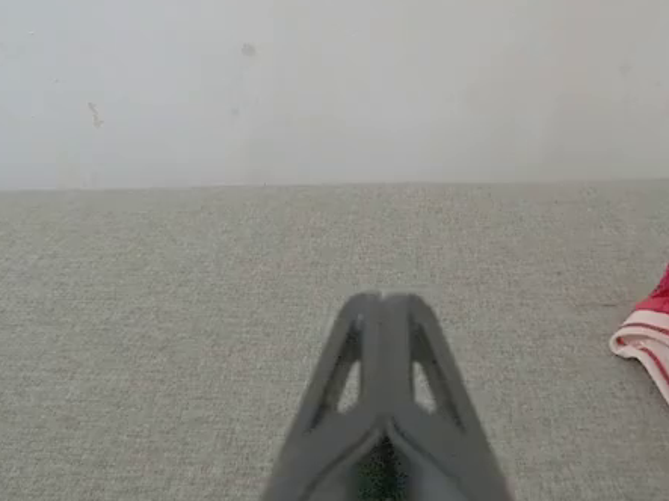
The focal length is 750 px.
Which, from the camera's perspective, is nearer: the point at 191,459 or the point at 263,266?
the point at 191,459

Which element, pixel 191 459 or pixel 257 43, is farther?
pixel 257 43

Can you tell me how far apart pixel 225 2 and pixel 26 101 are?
176 mm

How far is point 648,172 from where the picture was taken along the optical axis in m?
0.557

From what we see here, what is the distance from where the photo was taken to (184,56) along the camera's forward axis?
53.9 centimetres

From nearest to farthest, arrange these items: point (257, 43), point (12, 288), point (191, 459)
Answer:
point (191, 459) → point (12, 288) → point (257, 43)

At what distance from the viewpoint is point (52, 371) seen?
29.8 centimetres

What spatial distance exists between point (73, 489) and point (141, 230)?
170mm

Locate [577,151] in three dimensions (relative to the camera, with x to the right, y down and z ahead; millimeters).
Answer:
(185, -75, 554)

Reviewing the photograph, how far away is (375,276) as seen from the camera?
341 mm

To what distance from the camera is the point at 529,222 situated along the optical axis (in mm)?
380

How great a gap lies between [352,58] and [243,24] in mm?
79

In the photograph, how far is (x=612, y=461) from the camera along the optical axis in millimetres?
244

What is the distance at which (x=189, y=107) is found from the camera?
56.2 centimetres

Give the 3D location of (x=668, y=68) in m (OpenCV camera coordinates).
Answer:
(0.238, -0.130, 0.513)

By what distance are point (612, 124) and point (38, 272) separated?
1.320 feet

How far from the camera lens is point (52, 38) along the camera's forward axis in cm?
54.1

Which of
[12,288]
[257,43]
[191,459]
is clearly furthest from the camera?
[257,43]

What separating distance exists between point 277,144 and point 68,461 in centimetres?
35.1

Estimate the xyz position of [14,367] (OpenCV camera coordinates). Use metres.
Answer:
(-0.125, 0.046, 0.303)

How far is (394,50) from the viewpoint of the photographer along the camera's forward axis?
1.714ft

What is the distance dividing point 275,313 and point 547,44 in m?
0.309
